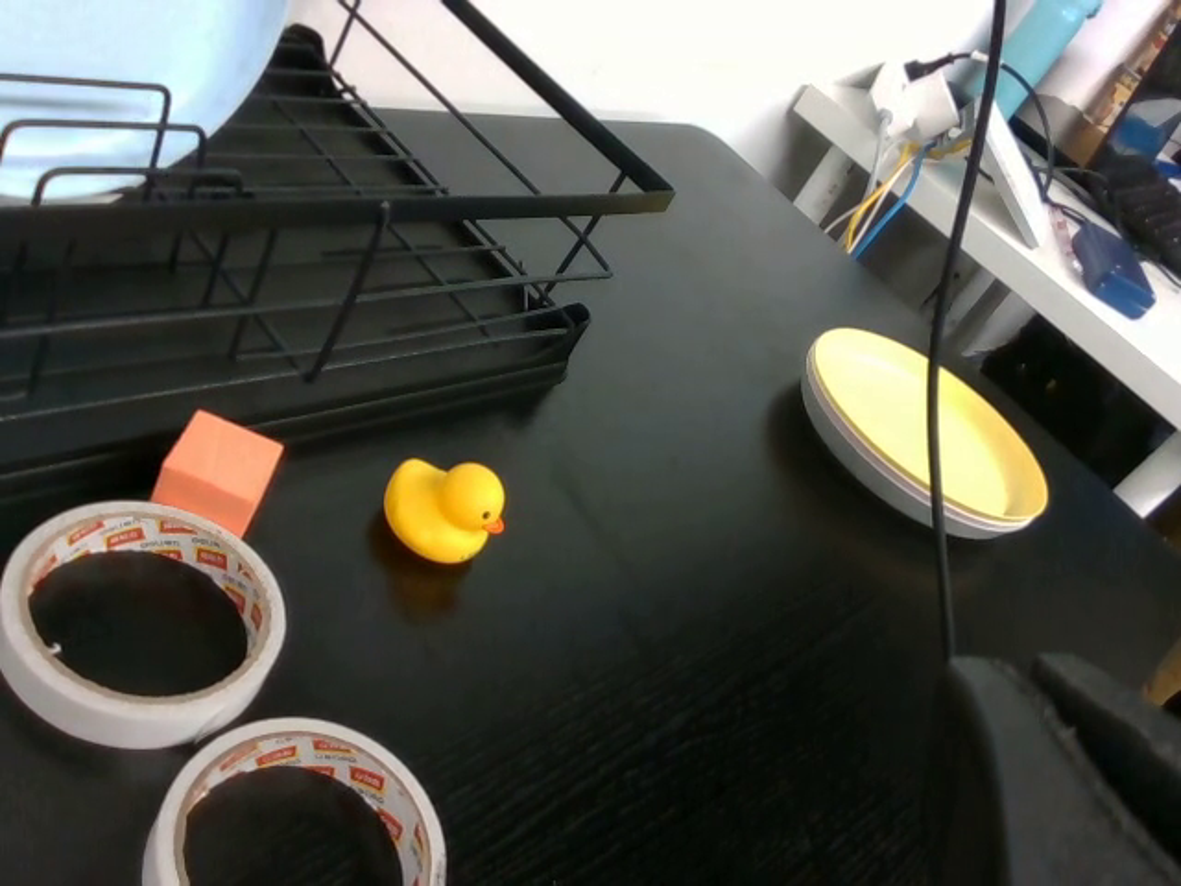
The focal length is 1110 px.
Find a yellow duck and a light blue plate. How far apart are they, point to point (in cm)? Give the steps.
Yellow duck: pixel (445, 512), depth ≈ 49.8 cm
Light blue plate: pixel (207, 50), depth ≈ 53.0 cm
Difference in the image plane ≈ 24.6 cm
Depth difference = 53.0 - 49.8 = 3.2 cm
Distance = √(difference in the image plane² + depth difference²) = √(24.6² + 3.2²) = 24.8 cm
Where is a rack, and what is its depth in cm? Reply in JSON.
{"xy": [288, 277], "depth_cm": 61.4}
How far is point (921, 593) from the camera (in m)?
0.689
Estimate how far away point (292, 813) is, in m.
0.383
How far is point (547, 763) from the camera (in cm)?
45.4
